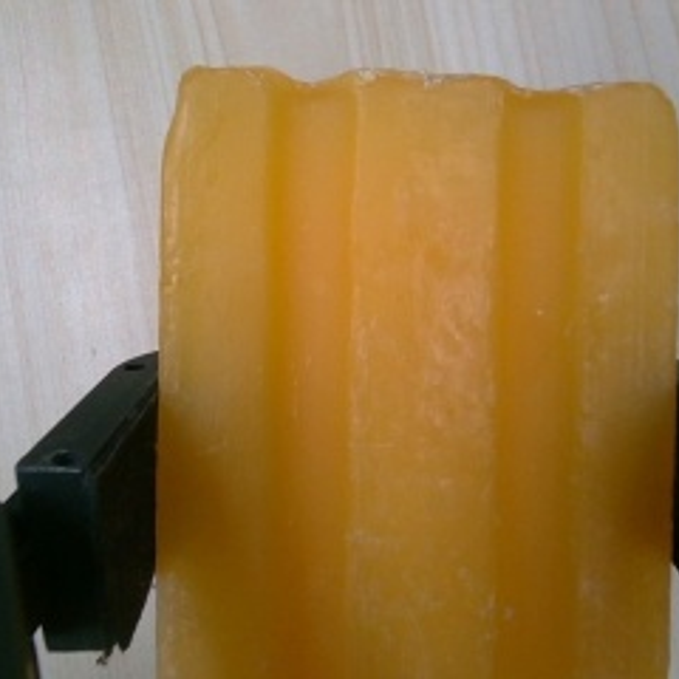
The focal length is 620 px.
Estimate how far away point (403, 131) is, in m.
0.076
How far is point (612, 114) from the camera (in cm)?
7.7
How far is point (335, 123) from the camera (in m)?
0.078
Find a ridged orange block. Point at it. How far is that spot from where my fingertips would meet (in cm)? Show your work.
Where the fingertips would meet: at (392, 374), depth ≈ 11.2 cm
Ridged orange block: at (422, 222), depth ≈ 7.6 cm
Ahead = object depth - fingertip depth = 7.6 - 11.2 = -3.6 cm
Right of the fingertips ≈ 0.1 cm
Down from the fingertips ≈ -2.1 cm
Total distance = √(ahead² + right² + down²) = √((-3.6)² + 0.1² + (-2.1)²) = 4.2 cm
